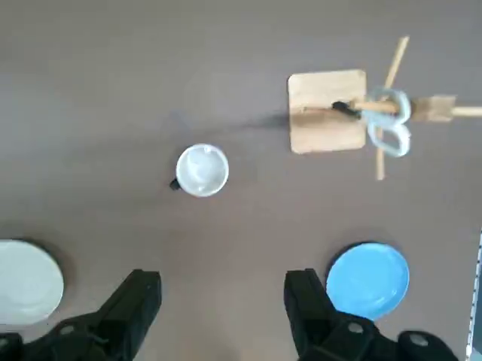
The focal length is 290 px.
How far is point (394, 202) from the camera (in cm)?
66.2
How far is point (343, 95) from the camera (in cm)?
59.5
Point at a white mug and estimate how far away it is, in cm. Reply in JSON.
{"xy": [202, 170], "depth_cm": 61.9}
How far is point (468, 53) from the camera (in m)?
0.60
